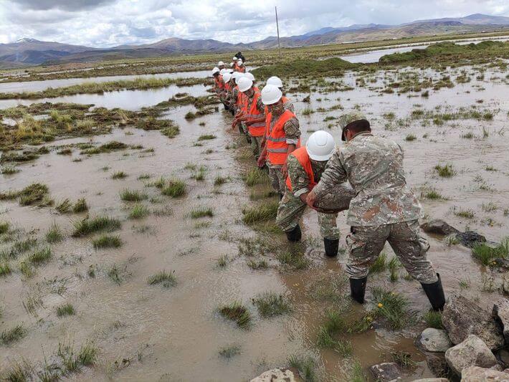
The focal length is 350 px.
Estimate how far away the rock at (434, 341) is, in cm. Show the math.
Opposite edges: (418, 341), (451, 342)
Real span ≈ 30.4 cm
Span in pixels = sqrt((451 - 418)^2 + (342 - 341)^2) = 33 px
Distance from the camera = focal length * real span / span in pixels = 350 * 30.4 / 33 = 322.4 cm
